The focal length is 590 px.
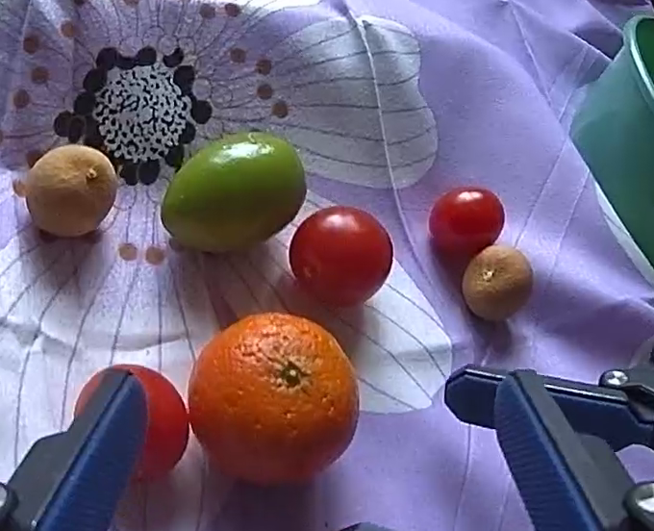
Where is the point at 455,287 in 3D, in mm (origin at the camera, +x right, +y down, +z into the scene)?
(47, 8, 214)

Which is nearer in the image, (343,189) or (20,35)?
(20,35)

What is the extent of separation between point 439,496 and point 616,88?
0.20 meters

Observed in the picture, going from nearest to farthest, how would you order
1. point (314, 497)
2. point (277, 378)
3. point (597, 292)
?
point (277, 378) < point (314, 497) < point (597, 292)

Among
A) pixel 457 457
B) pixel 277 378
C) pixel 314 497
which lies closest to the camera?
pixel 277 378

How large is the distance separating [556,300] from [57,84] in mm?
192

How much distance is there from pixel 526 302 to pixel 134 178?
0.487ft

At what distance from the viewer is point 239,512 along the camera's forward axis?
5.56 inches

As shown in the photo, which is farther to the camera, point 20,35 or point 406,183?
point 406,183

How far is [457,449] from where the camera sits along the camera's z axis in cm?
17.6

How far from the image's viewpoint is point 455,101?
240 millimetres

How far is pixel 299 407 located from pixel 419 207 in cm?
11.7

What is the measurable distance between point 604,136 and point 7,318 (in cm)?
24.7

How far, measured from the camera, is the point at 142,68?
0.18 m

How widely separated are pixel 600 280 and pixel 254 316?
14.2 cm

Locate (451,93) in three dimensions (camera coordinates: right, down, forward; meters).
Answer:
(0.053, -0.073, 0.240)

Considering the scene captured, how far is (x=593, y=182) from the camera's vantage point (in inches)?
9.21

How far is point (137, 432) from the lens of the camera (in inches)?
4.26

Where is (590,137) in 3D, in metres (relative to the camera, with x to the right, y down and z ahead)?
(0.125, -0.060, 0.256)

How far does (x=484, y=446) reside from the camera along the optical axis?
180 millimetres

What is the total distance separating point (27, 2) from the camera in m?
0.16

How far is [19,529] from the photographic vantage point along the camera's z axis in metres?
0.07

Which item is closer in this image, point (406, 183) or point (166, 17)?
point (166, 17)
